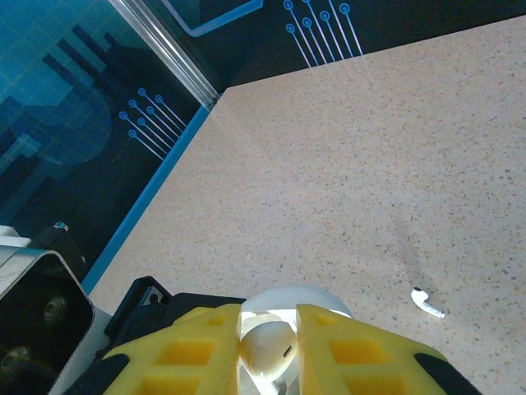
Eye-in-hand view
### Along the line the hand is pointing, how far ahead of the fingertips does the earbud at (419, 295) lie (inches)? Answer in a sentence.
Along the gripper's pointing direction, the earbud at (419, 295) lies ahead of the fingertips by 5.8 inches.

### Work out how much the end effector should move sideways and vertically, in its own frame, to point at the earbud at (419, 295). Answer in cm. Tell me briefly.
You'd move 13.4 centimeters to the right and 12.6 centimeters down.

